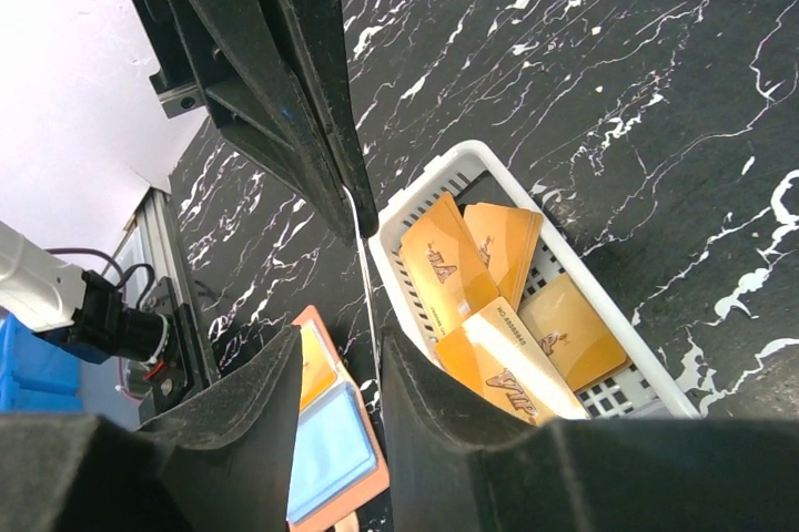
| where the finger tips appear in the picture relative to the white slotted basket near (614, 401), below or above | Above. |
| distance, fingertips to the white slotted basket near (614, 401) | 0.175 m. |
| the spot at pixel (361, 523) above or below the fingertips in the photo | Below. |
